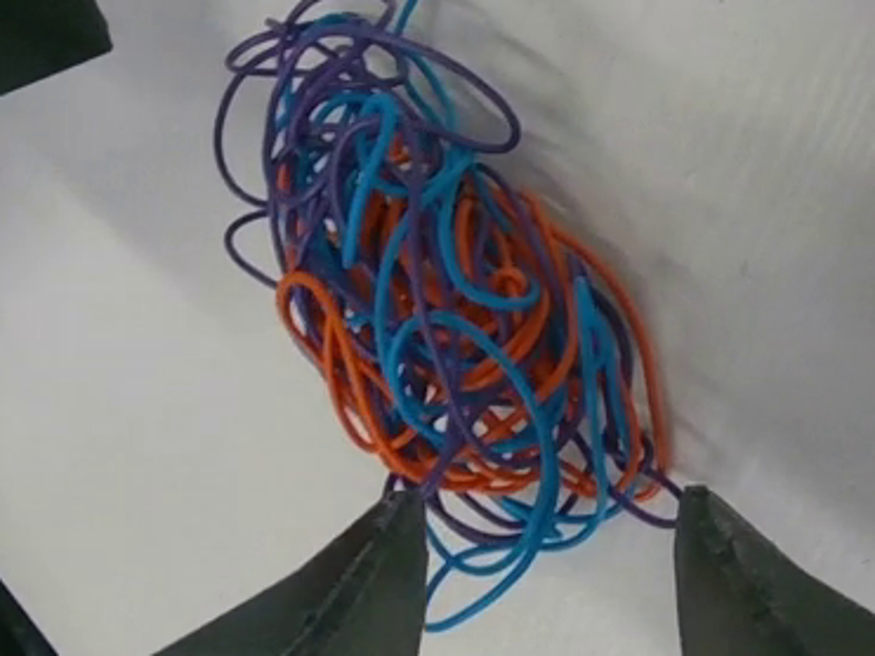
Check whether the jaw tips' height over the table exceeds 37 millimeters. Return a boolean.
true
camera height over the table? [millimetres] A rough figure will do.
approx. 167 millimeters
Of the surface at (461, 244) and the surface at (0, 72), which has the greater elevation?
the surface at (0, 72)
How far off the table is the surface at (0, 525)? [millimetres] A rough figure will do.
approx. 0 millimeters
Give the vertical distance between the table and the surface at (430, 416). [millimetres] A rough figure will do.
approx. 26 millimeters
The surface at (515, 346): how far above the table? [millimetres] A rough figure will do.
approx. 21 millimeters
